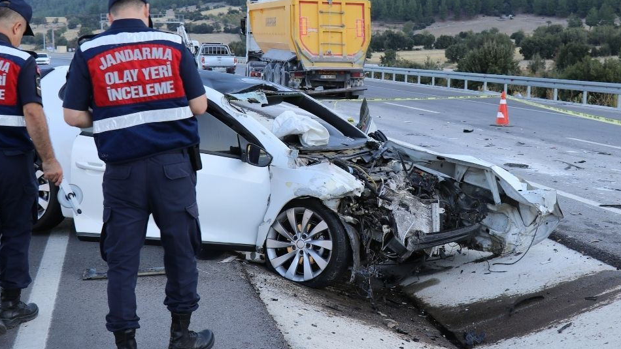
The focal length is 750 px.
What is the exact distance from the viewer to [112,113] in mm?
3788

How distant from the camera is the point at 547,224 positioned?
5.98 metres

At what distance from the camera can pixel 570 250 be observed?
21.8 ft

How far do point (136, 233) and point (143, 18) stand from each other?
112 centimetres

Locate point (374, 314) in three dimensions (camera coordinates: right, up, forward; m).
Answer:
(0.48, -1.06, 5.71)

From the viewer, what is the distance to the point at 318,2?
23.6m

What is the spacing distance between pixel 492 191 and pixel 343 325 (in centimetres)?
173

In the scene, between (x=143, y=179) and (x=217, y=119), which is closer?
(x=143, y=179)

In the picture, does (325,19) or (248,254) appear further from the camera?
(325,19)

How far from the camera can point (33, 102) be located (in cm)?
433

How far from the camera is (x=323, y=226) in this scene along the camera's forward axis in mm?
5698

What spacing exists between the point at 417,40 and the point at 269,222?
71.6 metres

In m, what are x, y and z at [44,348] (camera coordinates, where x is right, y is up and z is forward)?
(-1.54, -1.01, 4.38)

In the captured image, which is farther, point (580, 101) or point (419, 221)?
point (580, 101)

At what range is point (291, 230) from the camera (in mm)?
5841

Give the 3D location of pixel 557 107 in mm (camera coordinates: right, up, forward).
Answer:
(6890, 1862, 20805)

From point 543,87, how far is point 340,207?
75.2 feet

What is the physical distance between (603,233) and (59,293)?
16.0 ft

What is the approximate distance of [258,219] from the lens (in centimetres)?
594

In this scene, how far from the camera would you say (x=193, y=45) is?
1264 inches

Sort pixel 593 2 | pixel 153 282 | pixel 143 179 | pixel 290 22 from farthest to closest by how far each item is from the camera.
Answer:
pixel 593 2, pixel 290 22, pixel 153 282, pixel 143 179

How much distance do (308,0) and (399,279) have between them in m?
18.0

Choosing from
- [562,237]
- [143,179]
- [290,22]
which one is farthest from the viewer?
[290,22]
